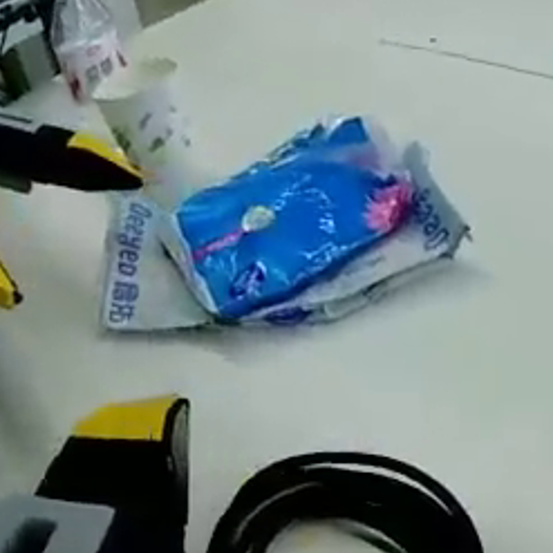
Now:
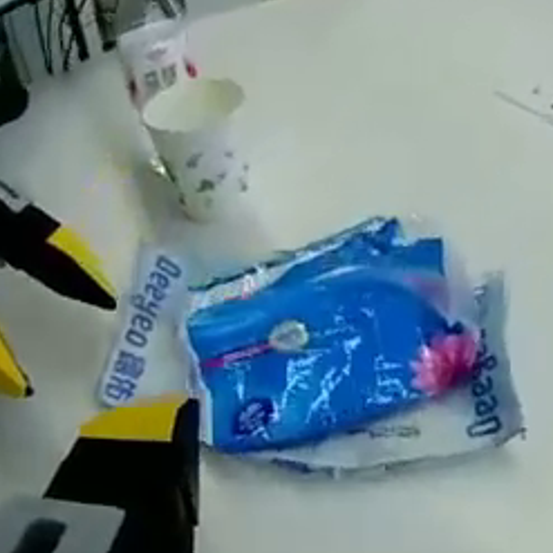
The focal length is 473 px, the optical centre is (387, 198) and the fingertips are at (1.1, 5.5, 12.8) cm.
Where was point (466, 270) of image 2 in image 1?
[389, 138]
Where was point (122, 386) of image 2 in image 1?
[122, 310]
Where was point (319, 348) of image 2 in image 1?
[285, 219]
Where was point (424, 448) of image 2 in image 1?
[392, 268]
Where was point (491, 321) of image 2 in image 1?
[417, 166]
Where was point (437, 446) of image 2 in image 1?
[402, 263]
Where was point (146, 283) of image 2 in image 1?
[125, 223]
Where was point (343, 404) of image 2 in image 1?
[316, 253]
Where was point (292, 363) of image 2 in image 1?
[267, 235]
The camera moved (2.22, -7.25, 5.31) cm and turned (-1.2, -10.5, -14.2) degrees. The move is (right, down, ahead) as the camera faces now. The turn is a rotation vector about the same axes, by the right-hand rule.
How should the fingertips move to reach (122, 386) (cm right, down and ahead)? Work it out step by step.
In image 1: (122, 310)
Lens distortion: too large to triangulate
Estimated depth ≈ 20.2 cm
Right of the camera ≈ -13.7 cm
Down from the camera ≈ 9.7 cm
From the fingertips = (right, down, depth) − fingertips = (-13.7, 9.7, 20.2) − (1.1, 5.5, 12.8) = (-14.8, 4.2, 7.4) cm
Between the fingers? no
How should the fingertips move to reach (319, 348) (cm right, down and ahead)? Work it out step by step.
In image 1: (285, 219)
Lens distortion: small
With the camera's turn undone = (285, 219) rotated by (1.2, 10.5, 14.2) degrees = (372, 194)
Shift in y = 194 − 348 = -154 px
Pixels from centre = 194 − 198 = -4 px
Depth = (focal length × move down − pixels from centre × move ahead) / shift = (473 × (-7.25) − (-4) × 5.31) / (-154) = (-3429.25 − (-21.24)) / (-154) = -3408.01 / (-154) = 22.1 cm
Right of the camera ≈ -3.4 cm
Down from the camera ≈ 7.3 cm
From the fingertips = (right, down, depth) − fingertips = (-3.4, 7.3, 22.1) − (1.1, 5.5, 12.8) = (-4.5, 1.8, 9.3) cm
Between the fingers? no
